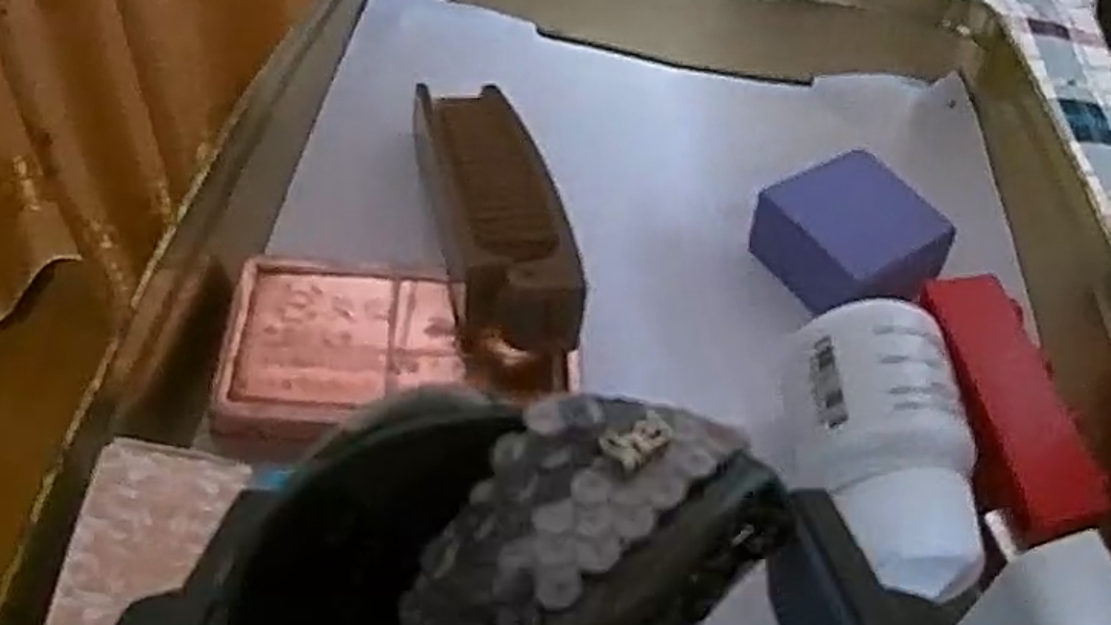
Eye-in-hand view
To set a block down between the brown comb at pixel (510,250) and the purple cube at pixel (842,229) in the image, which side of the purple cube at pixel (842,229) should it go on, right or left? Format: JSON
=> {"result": "left"}
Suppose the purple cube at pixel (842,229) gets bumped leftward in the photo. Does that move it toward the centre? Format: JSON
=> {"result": "yes"}
